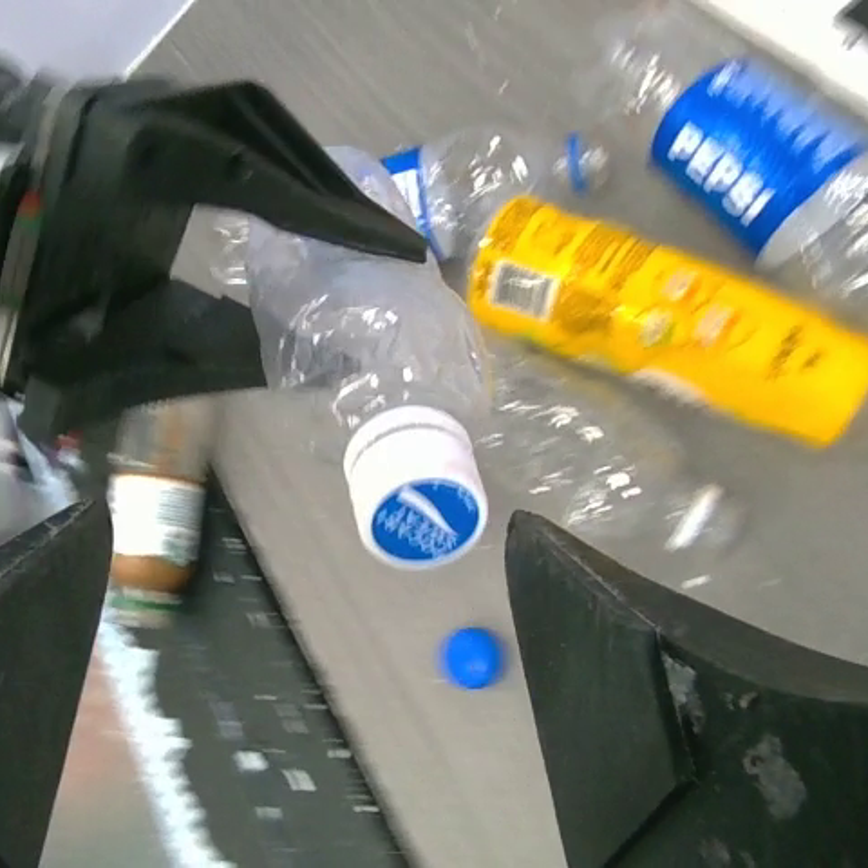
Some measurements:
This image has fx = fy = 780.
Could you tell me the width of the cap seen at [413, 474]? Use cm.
about 2.8 centimeters

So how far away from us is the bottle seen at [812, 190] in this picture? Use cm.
about 31.5 centimeters

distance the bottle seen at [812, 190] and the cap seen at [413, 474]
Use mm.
about 256 millimeters

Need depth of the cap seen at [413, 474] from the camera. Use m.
about 0.168 meters

